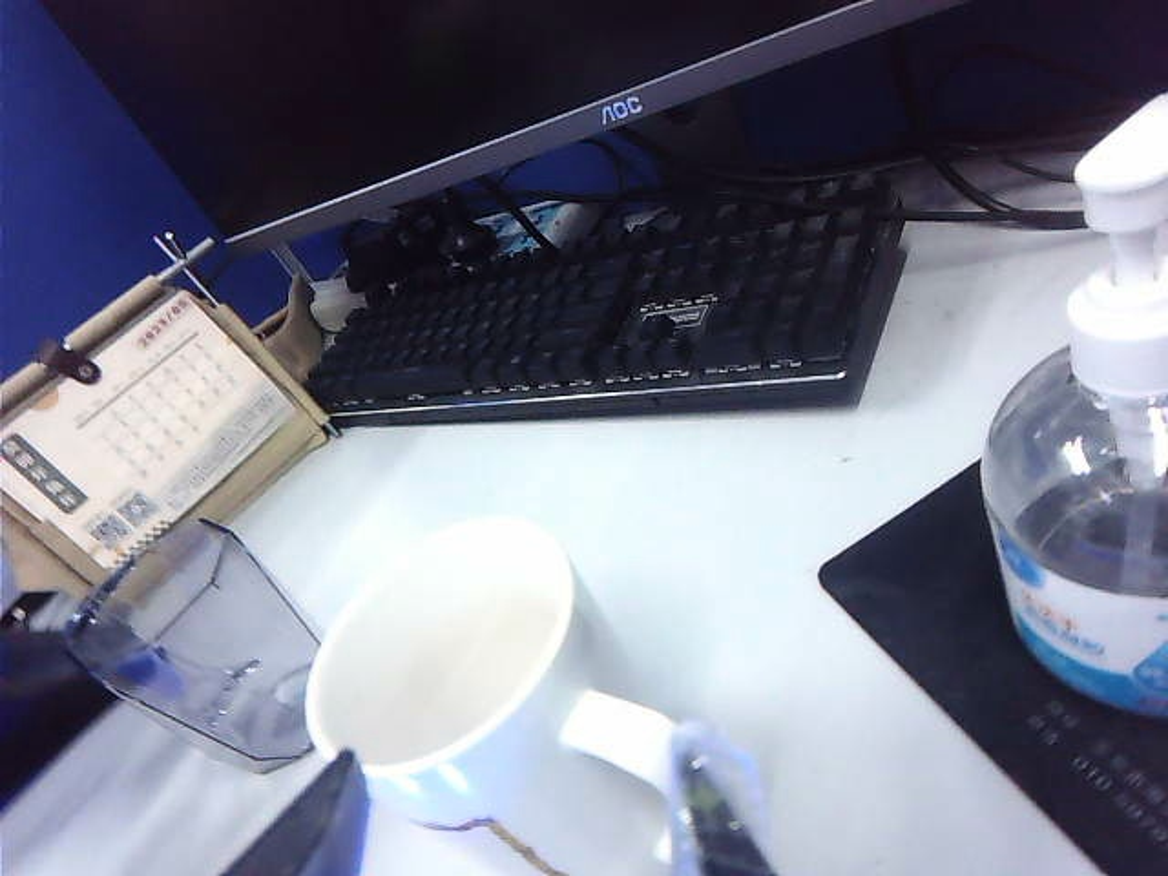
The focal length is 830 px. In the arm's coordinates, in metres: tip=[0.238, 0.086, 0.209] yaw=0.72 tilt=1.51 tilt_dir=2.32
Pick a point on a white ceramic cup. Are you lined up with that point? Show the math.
White ceramic cup: at (448, 668)
Spot straight below the gripper: below the image
Gap right in the image ≈ -0.093 m
Gap up in the image ≈ 0.119 m
Image right, in the arm's axes = (cos(yaw), sin(yaw)) = (cos(0.72), sin(0.72)) = (0.752, 0.659)
Image up, in the arm's axes = (-sin(yaw), cos(yaw)) = (-0.659, 0.752)
Move = gap right · image right + gap up · image up = -0.093 · (0.752, 0.659) + 0.119 · (-0.659, 0.752) = (-0.148, 0.028) m
New position = tip + move = (0.238, 0.086) + (-0.148, 0.028) = (0.090, 0.114) m
Distance to move = √((-0.148)² + 0.028²) = 0.151 m
Lined up (within 0.02 m)? 0.151 ≥ 0.02, so no
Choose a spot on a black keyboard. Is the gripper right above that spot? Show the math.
Black keyboard: at (623, 311)
Spot straight below the gripper: below the image
Gap right in the image ≈ -0.042 m
Gap up in the image ≈ 0.381 m
Image right, in the arm's axes = (cos(yaw), sin(yaw)) = (cos(0.72), sin(0.72)) = (0.752, 0.659)
Image up, in the arm's axes = (-sin(yaw), cos(yaw)) = (-0.659, 0.752)
Move = gap right · image right + gap up · image up = -0.042 · (0.752, 0.659) + 0.381 · (-0.659, 0.752) = (-0.283, 0.259) m
New position = tip + move = (0.238, 0.086) + (-0.283, 0.259) = (-0.045, 0.345) m
Distance to move = √((-0.283)² + 0.259²) = 0.384 m
Lined up (within 0.02 m)? 0.384 ≥ 0.02, so no
